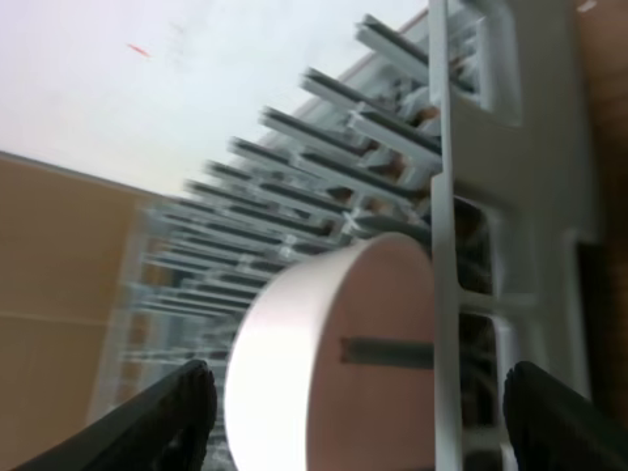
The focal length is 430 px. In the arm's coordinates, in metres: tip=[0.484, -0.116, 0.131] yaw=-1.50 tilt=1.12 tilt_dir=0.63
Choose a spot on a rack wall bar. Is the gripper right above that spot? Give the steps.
Rack wall bar: pixel (444, 196)
Where the gripper would land: (438, 393)
Error right in the image ≈ 0.008 m
Error up in the image ≈ 0.057 m
Image right, in the arm's axes = (cos(yaw), sin(yaw)) = (cos(-1.50), sin(-1.50)) = (0.071, -0.997)
Image up, in the arm's axes = (-sin(yaw), cos(yaw)) = (0.997, 0.071)
Move = error right × image right + error up × image up = 0.008 × (0.071, -0.997) + 0.057 × (0.997, 0.071) = (0.057, -0.004) m
Goal = tip + move = (0.484, -0.116) + (0.057, -0.004) = (0.541, -0.120) m
Length of the move = √(0.057² + (-0.004)²) = 0.057 m
Lined up (within 0.02 m)? 0.057 ≥ 0.02, so no
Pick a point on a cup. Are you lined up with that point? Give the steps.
Cup: pixel (326, 353)
Where the gripper would land: (438, 393)
Error right in the image ≈ -0.031 m
Error up in the image ≈ 0.012 m
Image right, in the arm's axes = (cos(yaw), sin(yaw)) = (cos(-1.50), sin(-1.50)) = (0.071, -0.997)
Image up, in the arm's axes = (-sin(yaw), cos(yaw)) = (0.997, 0.071)
Move = error right × image right + error up × image up = -0.031 × (0.071, -0.997) + 0.012 × (0.997, 0.071) = (0.010, 0.032) m
Goal = tip + move = (0.484, -0.116) + (0.010, 0.032) = (0.494, -0.084) m
Length of the move = √(0.010² + 0.032²) = 0.034 m
Lined up (within 0.02 m)? 0.034 ≥ 0.02, so no
